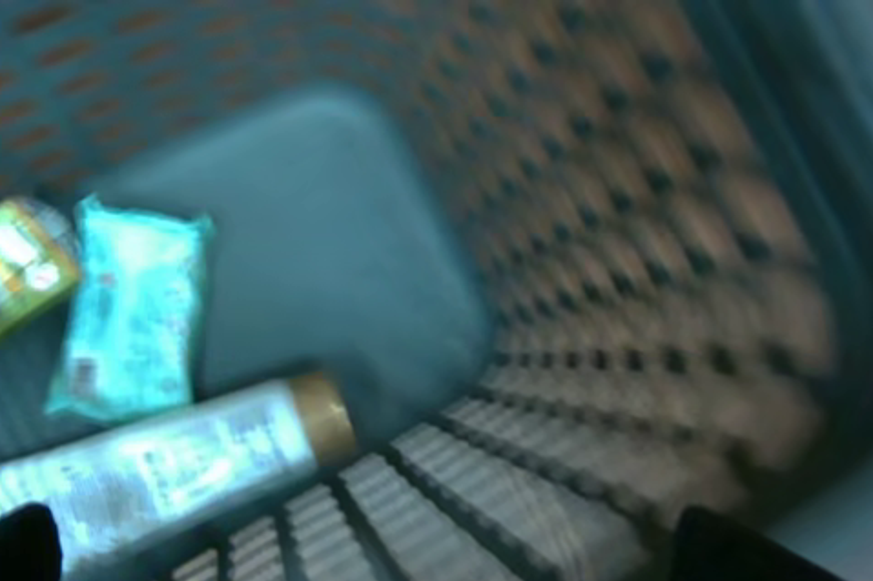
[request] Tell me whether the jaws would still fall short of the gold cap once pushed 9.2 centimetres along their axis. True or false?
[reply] true
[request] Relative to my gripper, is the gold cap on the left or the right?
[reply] left
